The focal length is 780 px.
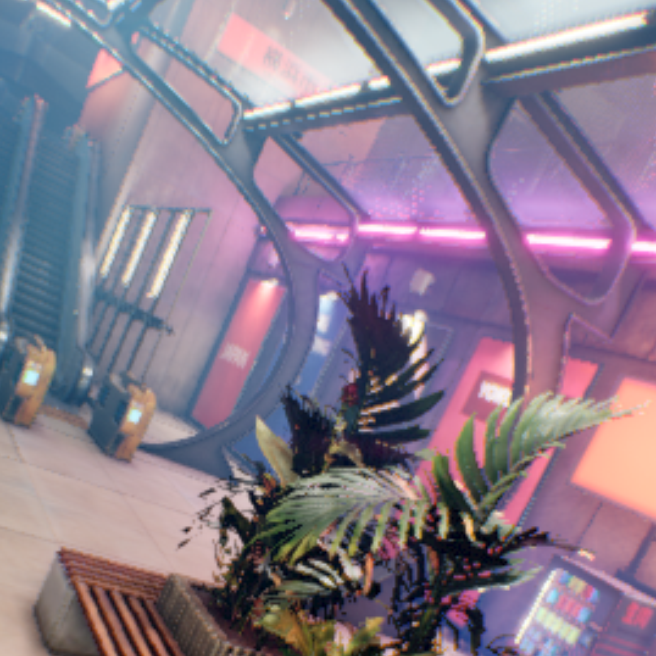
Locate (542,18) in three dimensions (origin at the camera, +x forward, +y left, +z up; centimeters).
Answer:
(2577, -600, 847)

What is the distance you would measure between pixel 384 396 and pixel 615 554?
228 inches

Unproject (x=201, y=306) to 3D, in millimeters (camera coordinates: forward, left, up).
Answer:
(23719, 3850, 477)

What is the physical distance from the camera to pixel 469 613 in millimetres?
5270

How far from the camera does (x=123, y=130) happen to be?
2504 cm

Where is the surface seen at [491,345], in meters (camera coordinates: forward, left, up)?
(13.68, -2.69, -0.42)

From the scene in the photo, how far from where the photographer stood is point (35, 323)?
1968cm

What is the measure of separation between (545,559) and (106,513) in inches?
243

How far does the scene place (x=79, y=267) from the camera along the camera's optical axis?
21002mm

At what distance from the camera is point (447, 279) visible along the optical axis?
1569 centimetres

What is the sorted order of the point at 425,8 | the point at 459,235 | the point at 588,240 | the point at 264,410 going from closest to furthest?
the point at 588,240, the point at 459,235, the point at 264,410, the point at 425,8

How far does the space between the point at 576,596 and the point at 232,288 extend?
16.6 meters

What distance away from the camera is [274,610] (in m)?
4.26

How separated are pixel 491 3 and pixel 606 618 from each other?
23.0 metres

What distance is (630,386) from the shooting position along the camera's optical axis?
10875 mm

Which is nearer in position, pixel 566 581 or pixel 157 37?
pixel 566 581

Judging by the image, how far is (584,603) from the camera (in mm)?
9775

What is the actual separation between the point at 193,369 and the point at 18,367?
424 inches

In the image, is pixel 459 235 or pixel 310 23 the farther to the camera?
pixel 310 23

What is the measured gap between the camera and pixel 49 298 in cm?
2065

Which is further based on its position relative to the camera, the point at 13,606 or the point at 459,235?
the point at 459,235

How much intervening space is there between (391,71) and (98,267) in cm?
1500

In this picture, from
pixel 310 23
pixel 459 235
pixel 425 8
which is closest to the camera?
pixel 459 235
